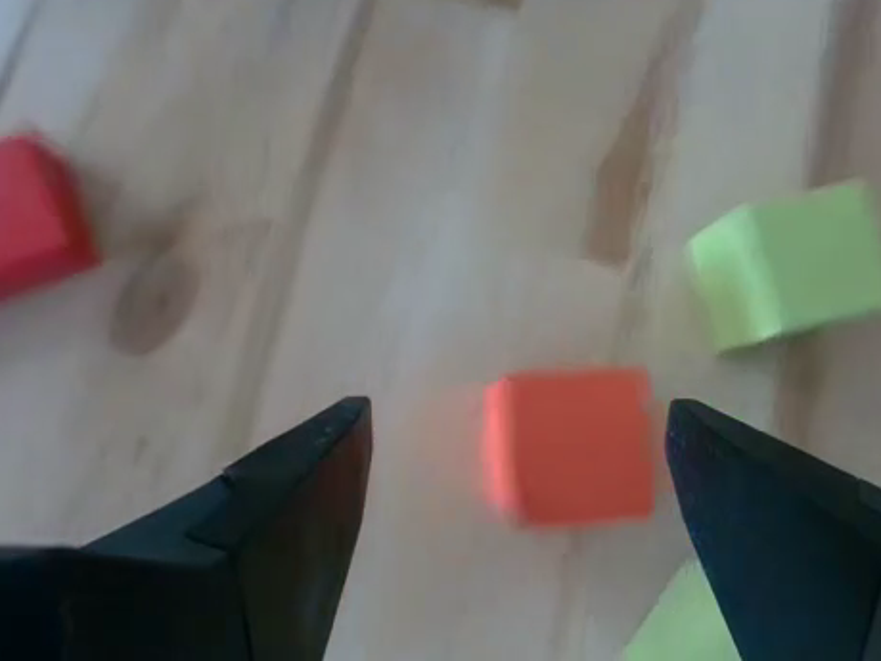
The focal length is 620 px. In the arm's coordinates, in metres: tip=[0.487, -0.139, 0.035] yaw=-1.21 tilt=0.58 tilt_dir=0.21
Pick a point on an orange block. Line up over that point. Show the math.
Orange block: pixel (567, 420)
Spot straight below the gripper: (521, 433)
Offset right in the picture ≈ 0.009 m
Offset up in the picture ≈ 0.002 m
Picture right, in the arm's axes = (cos(yaw), sin(yaw)) = (cos(-1.21), sin(-1.21)) = (0.353, -0.936)
Picture up, in the arm's axes = (-sin(yaw), cos(yaw)) = (0.936, 0.353)
Move = offset right * picture right + offset up * picture up = 0.009 * (0.353, -0.936) + 0.002 * (0.936, 0.353) = (0.005, -0.008) m
Target = tip + move = (0.487, -0.139) + (0.005, -0.008) = (0.492, -0.147) m
Distance to move = sqrt(0.005^2 + (-0.008)^2) = 0.009 m
Already lined up (within 0.02 m)? 0.009 < 0.02, so yes
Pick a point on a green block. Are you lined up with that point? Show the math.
Green block: pixel (791, 265)
Spot straight below the gripper: (521, 433)
Offset right in the picture ≈ 0.061 m
Offset up in the picture ≈ 0.036 m
Picture right, in the arm's axes = (cos(yaw), sin(yaw)) = (cos(-1.21), sin(-1.21)) = (0.353, -0.936)
Picture up, in the arm's axes = (-sin(yaw), cos(yaw)) = (0.936, 0.353)
Move = offset right * picture right + offset up * picture up = 0.061 * (0.353, -0.936) + 0.036 * (0.936, 0.353) = (0.055, -0.044) m
Target = tip + move = (0.487, -0.139) + (0.055, -0.044) = (0.542, -0.183) m
Distance to move = sqrt(0.055^2 + (-0.044)^2) = 0.070 m
Lined up (within 0.02 m)? 0.070 >= 0.02, so no
